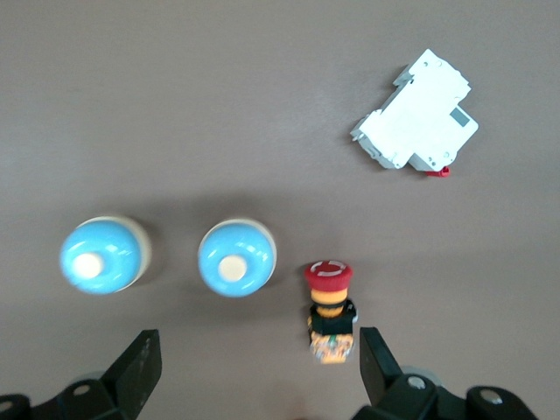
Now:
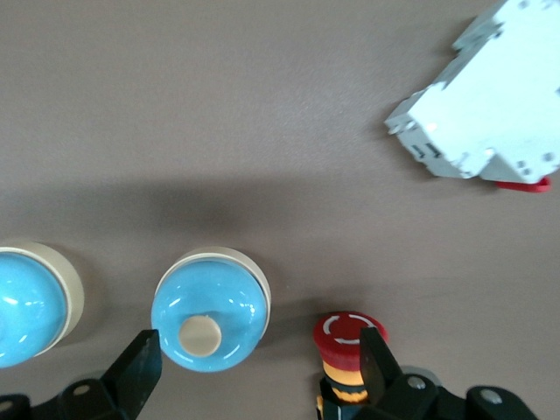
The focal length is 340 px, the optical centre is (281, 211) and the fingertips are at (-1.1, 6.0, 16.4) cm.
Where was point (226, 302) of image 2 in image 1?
[248, 250]
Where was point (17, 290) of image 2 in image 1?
[115, 242]
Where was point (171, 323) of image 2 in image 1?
[213, 261]
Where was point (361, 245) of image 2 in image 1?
[337, 215]
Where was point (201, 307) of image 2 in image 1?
[233, 251]
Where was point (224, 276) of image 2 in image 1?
[247, 234]
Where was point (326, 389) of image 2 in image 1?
[314, 310]
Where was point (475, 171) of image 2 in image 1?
[402, 164]
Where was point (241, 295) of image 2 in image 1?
[257, 245]
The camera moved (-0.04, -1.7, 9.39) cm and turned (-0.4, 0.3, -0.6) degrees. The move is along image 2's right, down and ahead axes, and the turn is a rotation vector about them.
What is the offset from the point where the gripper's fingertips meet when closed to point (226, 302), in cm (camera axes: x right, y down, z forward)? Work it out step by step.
Match in image 1: (248, 250)
Lens distortion: small
Without the rotation = (248, 250) rotated by (0.4, -0.3, 0.6) degrees = (246, 247)
Parallax in y = 247 - 302 = -55 px
Pixels from centre = 247 - 211 = 36 px
Depth = (focal length · move down - pixels from centre · move ahead) / parallax = (340 · (-1.7) - 36 · 9.39) / (-55) = (-578 - 338.04) / (-55) = -916.04 / (-55) = 16.7 cm
Right of the camera = (x - centre x) · depth / focal length = (226 - 281) · 16.7 / 340 = -2.7 cm
Down from the camera = (y - centre y) · depth / focal length = (302 - 211) · 16.7 / 340 = 4.5 cm
From the fingertips = (right, down, depth) - fingertips = (-2.7, 4.5, 16.7) - (-1.1, 6.0, 16.4) = (-1.6, -1.5, 0.3) cm
Would closing now pinch that exact spot? maybe
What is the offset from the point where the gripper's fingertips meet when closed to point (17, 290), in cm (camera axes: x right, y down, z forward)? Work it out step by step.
Match in image 1: (115, 242)
Lens distortion: small
Without the rotation = (115, 242) rotated by (0.4, -0.3, 0.6) degrees = (113, 238)
Parallax in x = 113 - 17 = 96 px
Pixels from centre = 113 - 281 = -168 px
Depth = (focal length · move right - pixels from centre · move ahead) / parallax = (340 · (-0.04) - (-168) · 9.39) / 96 = (-13.6 - (-1577.52)) / 96 = 1563.92 / 96 = 16.3 cm
Right of the camera ≈ -12.9 cm
Down from the camera ≈ 3.9 cm
From the fingertips = (right, down, depth) - fingertips = (-12.9, 3.9, 16.3) - (-1.1, 6.0, 16.4) = (-11.8, -2.1, -0.1) cm
Would closing now pinch that exact spot? no
